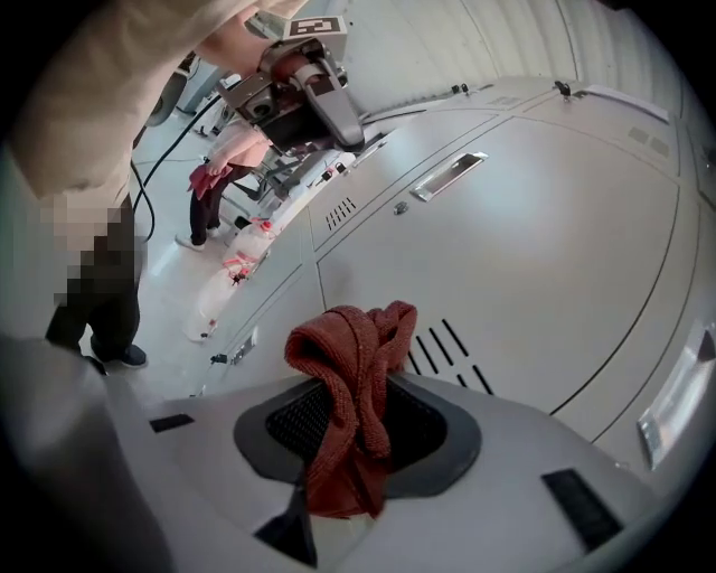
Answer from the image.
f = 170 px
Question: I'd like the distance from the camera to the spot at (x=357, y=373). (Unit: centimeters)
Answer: about 8.7 cm

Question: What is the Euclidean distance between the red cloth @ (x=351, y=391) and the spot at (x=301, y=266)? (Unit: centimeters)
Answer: about 24.5 cm

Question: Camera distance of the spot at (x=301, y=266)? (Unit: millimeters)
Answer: about 288 mm

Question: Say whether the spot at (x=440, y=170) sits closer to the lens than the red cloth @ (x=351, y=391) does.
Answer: no

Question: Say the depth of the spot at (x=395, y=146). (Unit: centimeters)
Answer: about 31.0 cm

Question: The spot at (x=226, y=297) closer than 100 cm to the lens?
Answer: yes

